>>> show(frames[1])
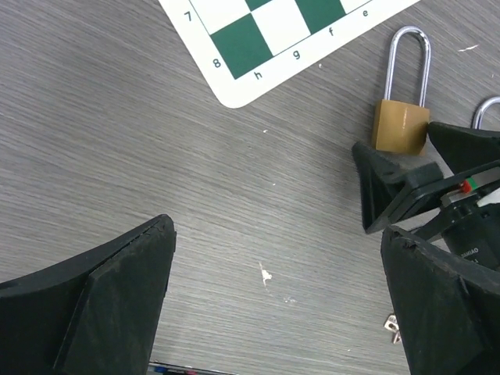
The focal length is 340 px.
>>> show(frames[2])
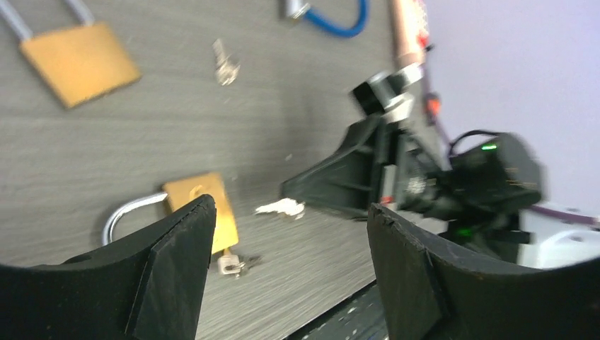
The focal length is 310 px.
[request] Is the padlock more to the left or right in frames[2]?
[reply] left
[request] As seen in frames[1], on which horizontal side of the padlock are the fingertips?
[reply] left
